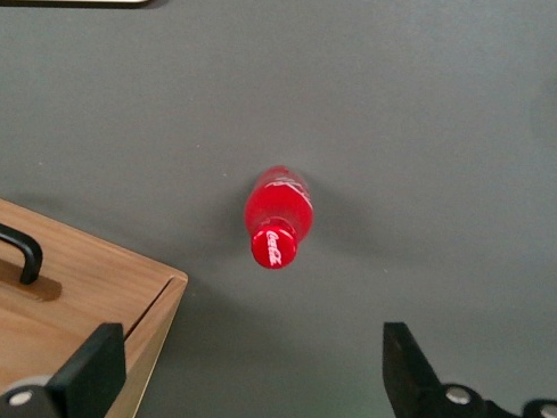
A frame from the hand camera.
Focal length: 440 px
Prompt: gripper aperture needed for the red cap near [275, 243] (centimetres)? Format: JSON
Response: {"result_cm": 2.6}

